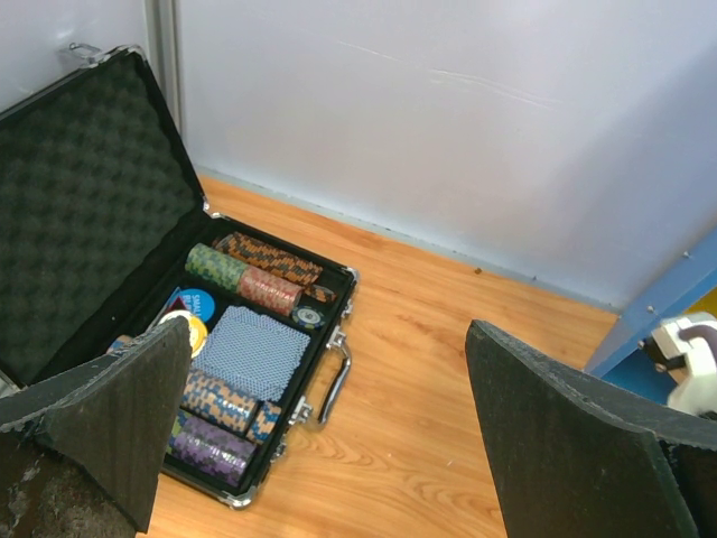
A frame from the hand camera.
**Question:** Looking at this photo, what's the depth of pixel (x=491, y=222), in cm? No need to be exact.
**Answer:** It's about 68 cm away.

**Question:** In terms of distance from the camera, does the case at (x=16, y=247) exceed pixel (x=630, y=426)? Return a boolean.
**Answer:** True

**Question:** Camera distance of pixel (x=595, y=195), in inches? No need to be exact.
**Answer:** Roughly 24 in from the viewpoint.

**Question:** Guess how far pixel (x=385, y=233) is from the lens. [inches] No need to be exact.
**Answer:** Its depth is about 28 in.

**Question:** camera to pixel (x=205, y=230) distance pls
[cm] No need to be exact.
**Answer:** Its depth is about 59 cm.

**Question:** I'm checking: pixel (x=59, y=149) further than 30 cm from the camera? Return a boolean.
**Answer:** True

